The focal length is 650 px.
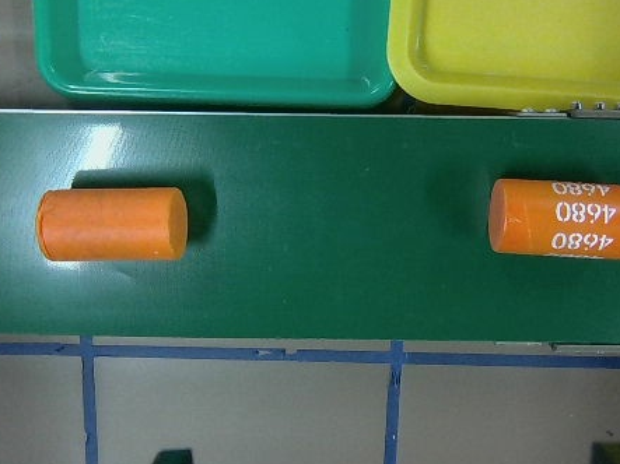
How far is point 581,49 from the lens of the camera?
45.9 cm

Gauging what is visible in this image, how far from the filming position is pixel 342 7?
0.462 metres

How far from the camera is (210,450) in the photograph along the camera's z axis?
1.755ft

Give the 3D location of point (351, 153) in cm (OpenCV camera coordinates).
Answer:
(2.7, -5.1, 41.4)

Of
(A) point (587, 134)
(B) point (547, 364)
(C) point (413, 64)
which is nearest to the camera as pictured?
(A) point (587, 134)

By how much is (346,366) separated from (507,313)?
14.4 cm

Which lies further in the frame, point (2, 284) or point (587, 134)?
point (2, 284)

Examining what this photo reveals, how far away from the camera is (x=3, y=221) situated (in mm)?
438

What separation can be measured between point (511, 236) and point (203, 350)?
25.8 cm

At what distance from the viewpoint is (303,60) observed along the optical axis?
470 millimetres

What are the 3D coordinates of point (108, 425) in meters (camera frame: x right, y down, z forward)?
(-0.162, 0.157, 0.535)

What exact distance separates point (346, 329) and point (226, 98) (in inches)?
7.06

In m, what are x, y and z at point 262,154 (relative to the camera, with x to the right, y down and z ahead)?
(-0.030, -0.050, 0.418)

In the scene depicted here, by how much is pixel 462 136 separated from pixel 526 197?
2.26 inches

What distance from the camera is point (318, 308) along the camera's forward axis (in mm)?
434

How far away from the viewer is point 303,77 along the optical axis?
0.472 m

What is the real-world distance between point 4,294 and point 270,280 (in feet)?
0.588

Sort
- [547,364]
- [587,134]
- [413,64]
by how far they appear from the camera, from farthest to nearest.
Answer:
[547,364]
[413,64]
[587,134]

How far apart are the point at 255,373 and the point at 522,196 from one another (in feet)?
0.836

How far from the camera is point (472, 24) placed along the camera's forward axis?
1.505ft

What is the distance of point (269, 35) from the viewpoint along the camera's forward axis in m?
0.468

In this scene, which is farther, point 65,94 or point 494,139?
point 65,94
